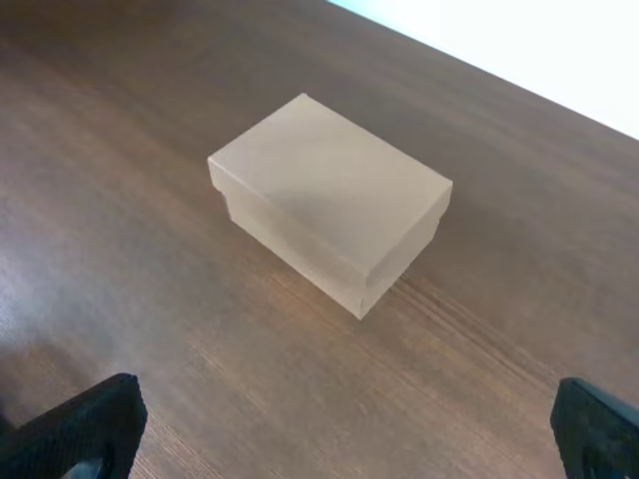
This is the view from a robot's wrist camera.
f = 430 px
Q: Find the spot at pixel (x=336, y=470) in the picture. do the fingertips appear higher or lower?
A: In the picture, the fingertips appear higher than the spot at pixel (x=336, y=470).
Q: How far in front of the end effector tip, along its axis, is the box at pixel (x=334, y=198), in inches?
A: Approx. 11.9 in.
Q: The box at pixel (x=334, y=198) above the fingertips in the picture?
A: Yes.
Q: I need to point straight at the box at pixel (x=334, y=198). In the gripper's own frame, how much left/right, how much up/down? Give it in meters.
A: To line the gripper up with the box at pixel (x=334, y=198) in its own frame, it should move 0.016 m to the left and 0.060 m down.
